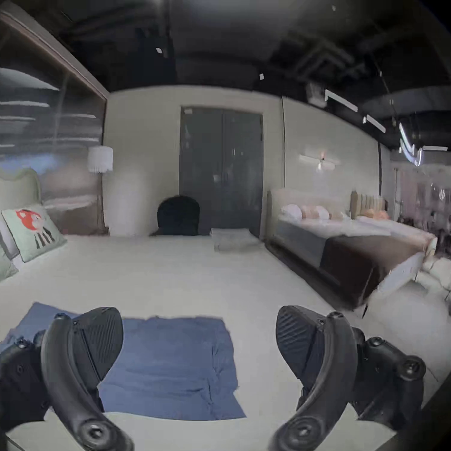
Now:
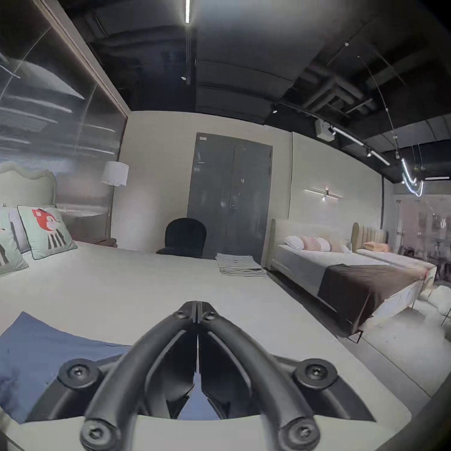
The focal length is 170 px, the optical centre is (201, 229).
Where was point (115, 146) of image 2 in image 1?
[97, 132]
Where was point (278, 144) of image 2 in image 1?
[268, 111]
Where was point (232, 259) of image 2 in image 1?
[228, 234]
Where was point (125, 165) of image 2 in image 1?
[109, 149]
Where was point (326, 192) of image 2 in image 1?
[322, 159]
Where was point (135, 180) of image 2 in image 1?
[122, 163]
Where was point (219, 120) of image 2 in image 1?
[203, 92]
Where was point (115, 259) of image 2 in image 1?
[107, 249]
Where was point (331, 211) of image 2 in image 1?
[328, 178]
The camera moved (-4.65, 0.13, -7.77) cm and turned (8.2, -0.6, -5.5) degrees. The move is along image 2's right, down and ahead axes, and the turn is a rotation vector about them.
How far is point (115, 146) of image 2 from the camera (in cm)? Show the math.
Same point in image 1: (97, 132)
Lens distortion: too large to triangulate
Estimated depth ≈ 246.1 cm
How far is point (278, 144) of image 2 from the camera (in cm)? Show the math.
Same point in image 1: (268, 111)
Lens distortion: too large to triangulate
Estimated depth ≈ 279.3 cm
